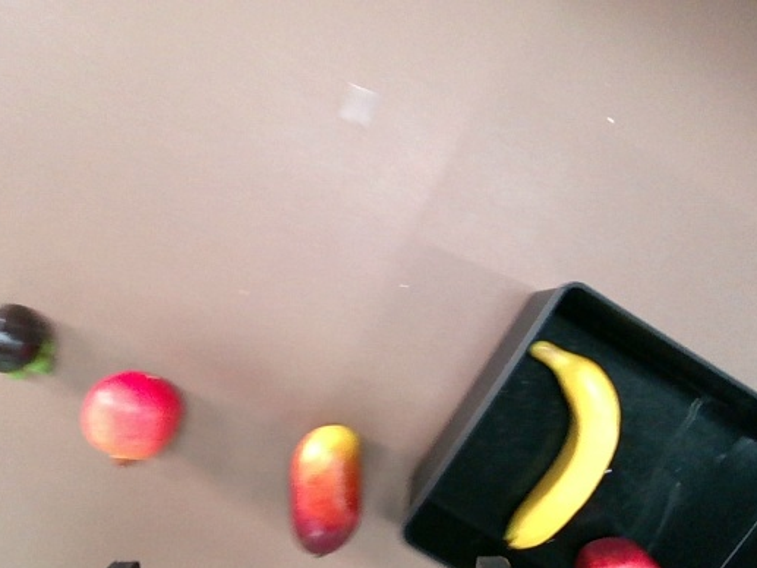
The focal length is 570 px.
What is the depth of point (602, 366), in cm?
51.5
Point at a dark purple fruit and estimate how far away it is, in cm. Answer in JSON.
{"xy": [12, 338], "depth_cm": 49.0}
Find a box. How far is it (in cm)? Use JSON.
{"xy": [734, 456], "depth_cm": 52.3}
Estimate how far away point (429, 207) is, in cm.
49.6
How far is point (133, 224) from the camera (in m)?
0.513
